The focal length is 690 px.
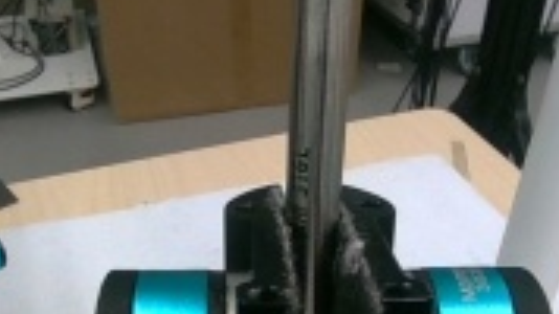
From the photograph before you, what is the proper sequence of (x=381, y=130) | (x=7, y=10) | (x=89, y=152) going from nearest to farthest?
1. (x=381, y=130)
2. (x=89, y=152)
3. (x=7, y=10)

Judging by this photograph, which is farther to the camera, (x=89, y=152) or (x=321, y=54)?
(x=89, y=152)

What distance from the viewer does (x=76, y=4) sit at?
247.4 centimetres

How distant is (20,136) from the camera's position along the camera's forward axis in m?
1.961

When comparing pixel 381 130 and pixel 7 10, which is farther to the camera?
pixel 7 10

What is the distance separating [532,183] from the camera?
18.8 centimetres

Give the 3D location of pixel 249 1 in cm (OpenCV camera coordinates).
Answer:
(-8.7, -43.1, 195.6)

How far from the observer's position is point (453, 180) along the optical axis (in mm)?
575

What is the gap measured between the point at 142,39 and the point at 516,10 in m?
0.985

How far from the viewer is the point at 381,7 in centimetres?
253.1

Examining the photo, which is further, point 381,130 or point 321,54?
point 381,130

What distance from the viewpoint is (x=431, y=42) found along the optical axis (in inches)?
55.44

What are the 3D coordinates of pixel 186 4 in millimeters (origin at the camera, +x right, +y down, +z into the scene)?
(-258, -416, 1911)

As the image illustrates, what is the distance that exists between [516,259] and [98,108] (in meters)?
2.020

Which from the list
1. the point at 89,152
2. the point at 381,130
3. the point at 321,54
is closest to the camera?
the point at 321,54

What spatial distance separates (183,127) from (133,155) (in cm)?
20.0

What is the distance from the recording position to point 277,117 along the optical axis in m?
2.080

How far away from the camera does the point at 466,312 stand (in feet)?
0.268

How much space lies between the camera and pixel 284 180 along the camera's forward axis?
0.592m

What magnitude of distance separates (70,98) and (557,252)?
6.879 feet

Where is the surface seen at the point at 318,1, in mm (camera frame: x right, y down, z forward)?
(5, -19, 88)

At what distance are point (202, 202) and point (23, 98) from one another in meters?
1.797

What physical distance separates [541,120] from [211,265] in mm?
330
